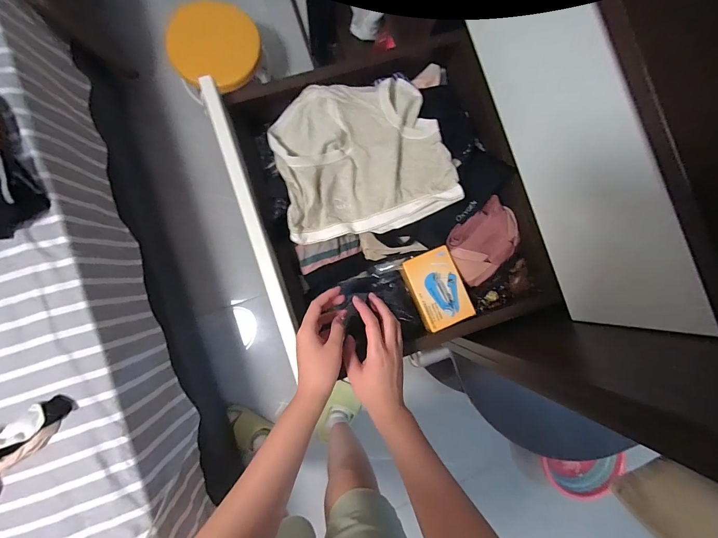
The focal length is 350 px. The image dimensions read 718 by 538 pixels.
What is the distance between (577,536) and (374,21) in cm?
182.2

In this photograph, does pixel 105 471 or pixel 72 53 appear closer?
pixel 105 471

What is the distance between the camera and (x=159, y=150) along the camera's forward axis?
1081mm

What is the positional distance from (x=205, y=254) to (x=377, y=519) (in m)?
0.943

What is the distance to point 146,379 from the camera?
2.481 feet

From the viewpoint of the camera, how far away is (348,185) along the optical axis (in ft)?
1.710

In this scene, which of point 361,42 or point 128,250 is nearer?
point 128,250

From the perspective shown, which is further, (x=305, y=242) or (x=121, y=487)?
(x=121, y=487)

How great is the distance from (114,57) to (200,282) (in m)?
0.748

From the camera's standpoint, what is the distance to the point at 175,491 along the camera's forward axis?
730 mm

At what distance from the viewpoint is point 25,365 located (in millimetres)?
641

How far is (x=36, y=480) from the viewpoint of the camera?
63.2 cm

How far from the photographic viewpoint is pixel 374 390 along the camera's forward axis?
1.369 ft

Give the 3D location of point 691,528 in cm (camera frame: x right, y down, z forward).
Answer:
(20.4, 16.0, 21.4)

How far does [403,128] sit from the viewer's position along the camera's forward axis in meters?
0.498

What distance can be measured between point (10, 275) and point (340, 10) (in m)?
1.094

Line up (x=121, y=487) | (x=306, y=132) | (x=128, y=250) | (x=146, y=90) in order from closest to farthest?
(x=306, y=132) → (x=121, y=487) → (x=128, y=250) → (x=146, y=90)

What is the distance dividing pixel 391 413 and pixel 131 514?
578 millimetres

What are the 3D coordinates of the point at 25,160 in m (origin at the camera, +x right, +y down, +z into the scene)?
(-0.630, -0.204, 0.656)

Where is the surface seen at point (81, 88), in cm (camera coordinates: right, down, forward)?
(-68.3, -44.6, 85.8)

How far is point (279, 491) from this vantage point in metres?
0.343

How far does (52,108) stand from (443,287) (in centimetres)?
89.0

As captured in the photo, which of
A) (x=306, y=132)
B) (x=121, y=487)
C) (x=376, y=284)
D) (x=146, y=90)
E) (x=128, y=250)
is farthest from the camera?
(x=146, y=90)
